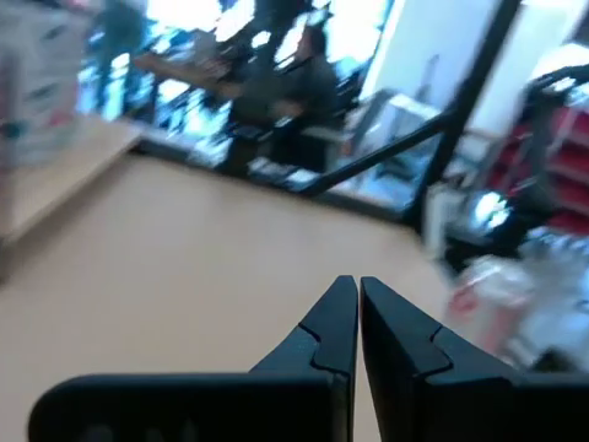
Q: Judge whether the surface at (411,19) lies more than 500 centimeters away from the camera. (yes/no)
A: No.
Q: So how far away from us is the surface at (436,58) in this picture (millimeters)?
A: 2863 millimeters.
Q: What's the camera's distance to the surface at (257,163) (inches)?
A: 29.4 inches.
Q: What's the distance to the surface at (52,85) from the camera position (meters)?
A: 0.406 meters.
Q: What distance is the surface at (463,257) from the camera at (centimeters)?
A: 83.4 centimeters.
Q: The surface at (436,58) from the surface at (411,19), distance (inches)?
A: 13.2 inches.
